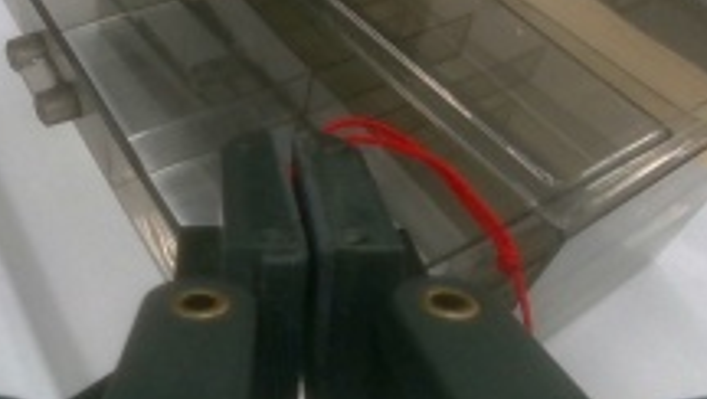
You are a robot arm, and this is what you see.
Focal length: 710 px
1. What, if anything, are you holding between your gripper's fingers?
I appear to be holding a thin red cord between my fingers.
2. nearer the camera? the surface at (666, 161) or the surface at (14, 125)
That would be the surface at (666, 161).
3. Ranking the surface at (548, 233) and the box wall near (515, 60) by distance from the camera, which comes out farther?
The box wall near (515, 60) sits farther back.
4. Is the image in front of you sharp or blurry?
The image is somewhat blurry and low in detail.
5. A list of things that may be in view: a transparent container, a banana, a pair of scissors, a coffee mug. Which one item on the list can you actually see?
Container
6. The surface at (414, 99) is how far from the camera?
Estimated at 19.5 centimetres.
